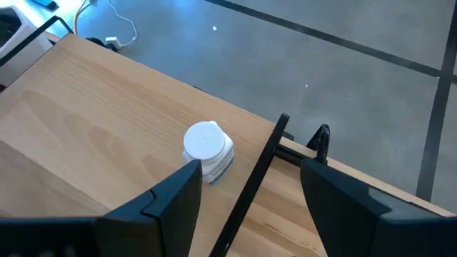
[INFO] the white bottle at (208, 150) left or right of hand: left
[INFO] the white bottle at (208, 150) observed depth: 21.8 cm
